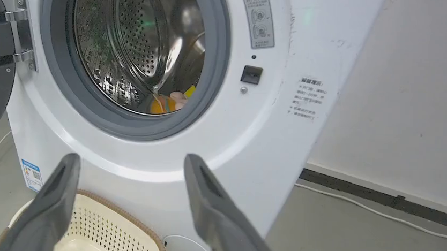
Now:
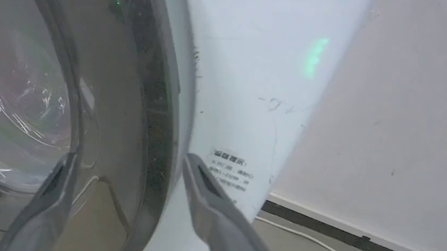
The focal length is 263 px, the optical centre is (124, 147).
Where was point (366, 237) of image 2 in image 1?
[401, 197]
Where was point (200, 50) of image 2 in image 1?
[295, 16]
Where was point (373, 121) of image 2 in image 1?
[401, 89]
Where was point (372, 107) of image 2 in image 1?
[399, 77]
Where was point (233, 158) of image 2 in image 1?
[314, 82]
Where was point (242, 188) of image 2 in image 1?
[319, 101]
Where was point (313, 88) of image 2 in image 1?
[362, 32]
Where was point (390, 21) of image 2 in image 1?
[409, 3]
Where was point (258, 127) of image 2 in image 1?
[330, 59]
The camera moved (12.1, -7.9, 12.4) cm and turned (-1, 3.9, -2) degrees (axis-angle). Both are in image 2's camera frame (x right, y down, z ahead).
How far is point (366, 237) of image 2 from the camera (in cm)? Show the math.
Same point in image 1: (401, 197)
Lens distortion: too large to triangulate
Depth ≈ 66.4 cm
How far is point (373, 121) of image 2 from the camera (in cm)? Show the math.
Same point in image 1: (401, 89)
Lens distortion: too large to triangulate
Depth ≈ 55.5 cm
